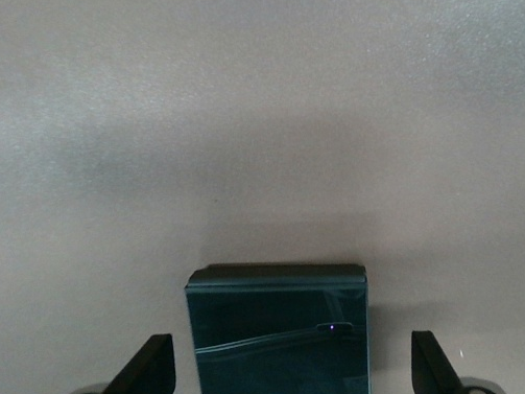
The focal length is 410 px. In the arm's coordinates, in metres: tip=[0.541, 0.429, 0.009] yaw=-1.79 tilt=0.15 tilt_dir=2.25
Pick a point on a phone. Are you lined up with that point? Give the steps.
Phone: at (276, 390)
Where the gripper would land: (293, 340)
Error right in the picture ≈ -0.006 m
Error up in the picture ≈ -0.018 m
Picture right, in the arm's axes = (cos(yaw), sin(yaw)) = (cos(-1.79), sin(-1.79)) = (-0.217, -0.976)
Picture up, in the arm's axes = (-sin(yaw), cos(yaw)) = (0.976, -0.217)
Move = error right × picture right + error up × picture up = -0.006 × (-0.217, -0.976) + (-0.018) × (0.976, -0.217) = (-0.016, 0.010) m
New position = tip + move = (0.541, 0.429) + (-0.016, 0.010) = (0.525, 0.439) m
Length of the move = √((-0.016)² + 0.010²) = 0.019 m
Lined up (within 0.02 m)? 0.019 < 0.02, so yes
